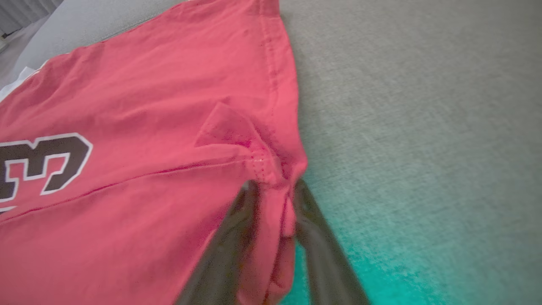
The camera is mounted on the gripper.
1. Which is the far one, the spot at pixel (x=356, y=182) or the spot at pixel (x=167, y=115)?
The spot at pixel (x=167, y=115).
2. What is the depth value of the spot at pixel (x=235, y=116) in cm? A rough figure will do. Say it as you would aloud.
Eleven centimetres.
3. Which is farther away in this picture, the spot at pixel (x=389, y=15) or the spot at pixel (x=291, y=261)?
The spot at pixel (x=389, y=15).
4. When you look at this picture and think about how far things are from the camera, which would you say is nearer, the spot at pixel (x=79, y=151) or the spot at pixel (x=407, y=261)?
The spot at pixel (x=407, y=261).
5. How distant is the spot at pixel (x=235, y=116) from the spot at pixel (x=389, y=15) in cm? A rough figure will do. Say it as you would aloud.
Fifteen centimetres.
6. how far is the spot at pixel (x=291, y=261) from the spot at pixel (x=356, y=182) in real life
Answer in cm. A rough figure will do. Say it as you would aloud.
Five centimetres.
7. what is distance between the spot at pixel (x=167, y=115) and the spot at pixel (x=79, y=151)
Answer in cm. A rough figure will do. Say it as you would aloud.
Seven centimetres.
